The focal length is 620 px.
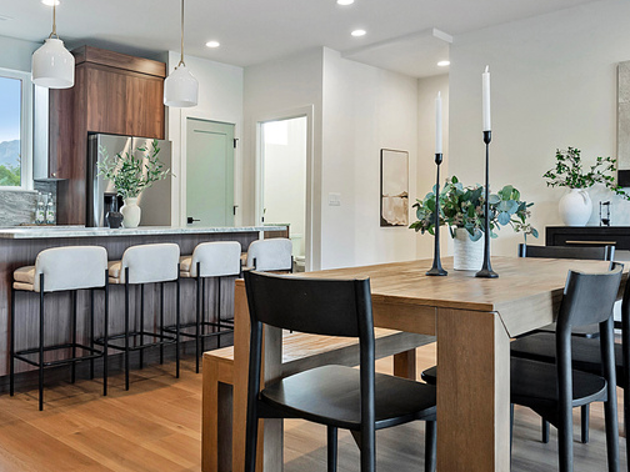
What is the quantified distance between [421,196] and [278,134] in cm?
228

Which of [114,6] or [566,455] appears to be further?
[114,6]

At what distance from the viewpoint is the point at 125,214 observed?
428 cm

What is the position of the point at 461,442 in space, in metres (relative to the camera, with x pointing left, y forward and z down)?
(-0.34, 1.52, 0.49)

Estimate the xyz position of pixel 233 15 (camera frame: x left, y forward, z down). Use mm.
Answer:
(730, 5372, -1912)

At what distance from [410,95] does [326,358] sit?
6.22m

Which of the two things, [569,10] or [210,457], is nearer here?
[210,457]

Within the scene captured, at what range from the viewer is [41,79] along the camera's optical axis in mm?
3675

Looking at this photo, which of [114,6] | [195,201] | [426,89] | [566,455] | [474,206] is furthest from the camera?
[426,89]

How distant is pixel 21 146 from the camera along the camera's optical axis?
18.8 ft

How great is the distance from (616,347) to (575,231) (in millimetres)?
2690

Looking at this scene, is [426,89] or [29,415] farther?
[426,89]

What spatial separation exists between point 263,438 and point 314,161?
4.85 m

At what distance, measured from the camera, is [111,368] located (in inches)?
149

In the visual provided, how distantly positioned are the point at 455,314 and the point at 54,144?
206 inches

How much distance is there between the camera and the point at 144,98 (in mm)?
6242

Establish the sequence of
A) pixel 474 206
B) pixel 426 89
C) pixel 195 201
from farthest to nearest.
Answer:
pixel 426 89 > pixel 195 201 > pixel 474 206

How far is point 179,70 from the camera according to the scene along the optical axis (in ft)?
14.4

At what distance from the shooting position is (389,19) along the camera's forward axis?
5.70 metres

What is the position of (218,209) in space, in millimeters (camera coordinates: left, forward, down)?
(1126, 6992, -305)

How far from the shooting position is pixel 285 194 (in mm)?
9110

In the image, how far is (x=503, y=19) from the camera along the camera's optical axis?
589cm

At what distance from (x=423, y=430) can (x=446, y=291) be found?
1401 millimetres
